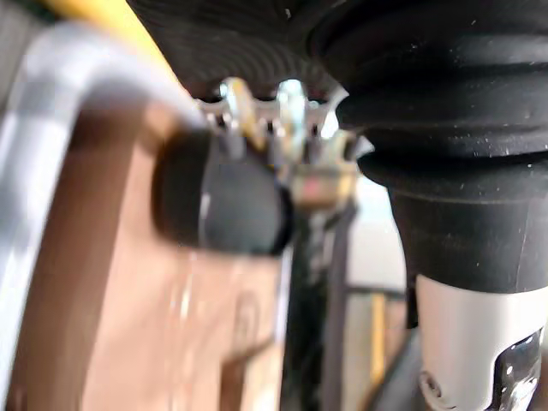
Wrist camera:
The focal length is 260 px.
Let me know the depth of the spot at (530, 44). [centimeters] 4.9 centimeters
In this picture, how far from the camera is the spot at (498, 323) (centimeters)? 8.3 centimeters
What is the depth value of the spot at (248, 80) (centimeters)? 9.4 centimeters
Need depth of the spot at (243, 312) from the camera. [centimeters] 32.4 centimeters
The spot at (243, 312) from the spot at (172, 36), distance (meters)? 0.307 meters
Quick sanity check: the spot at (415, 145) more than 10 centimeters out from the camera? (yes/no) no
